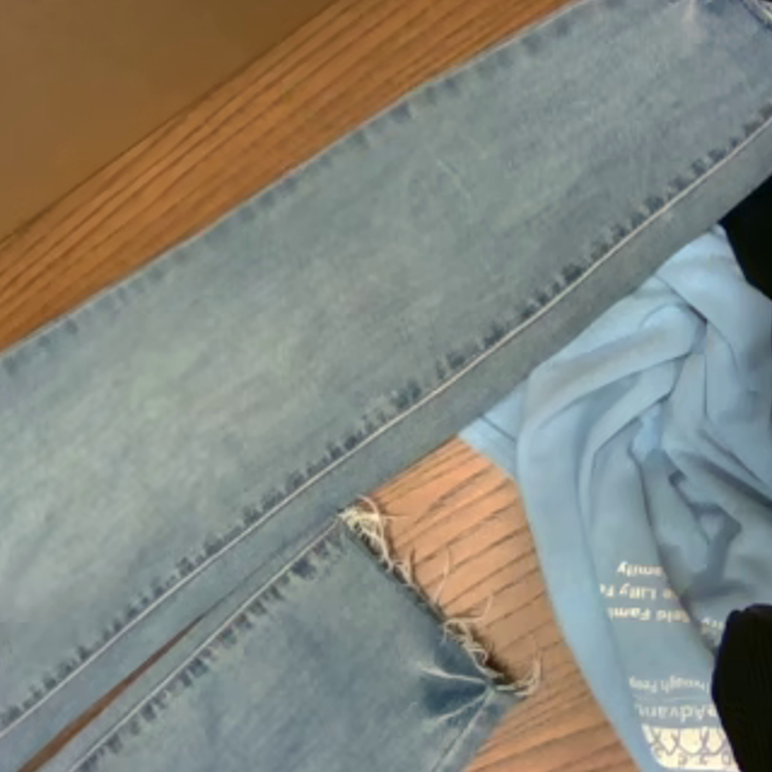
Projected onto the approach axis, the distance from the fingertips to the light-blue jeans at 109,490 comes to 0.30 m.
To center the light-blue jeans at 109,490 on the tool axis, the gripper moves 0.14 m to the left and 0.18 m down.
